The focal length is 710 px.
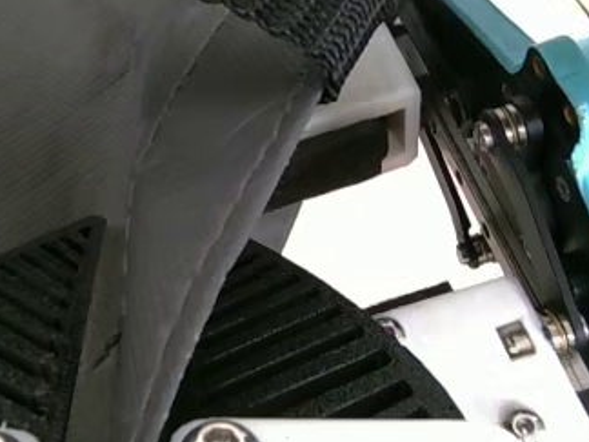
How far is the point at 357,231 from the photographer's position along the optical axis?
43.7 centimetres

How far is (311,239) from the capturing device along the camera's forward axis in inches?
16.49

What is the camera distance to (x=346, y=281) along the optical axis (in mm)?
426

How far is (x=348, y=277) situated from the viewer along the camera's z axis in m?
0.428
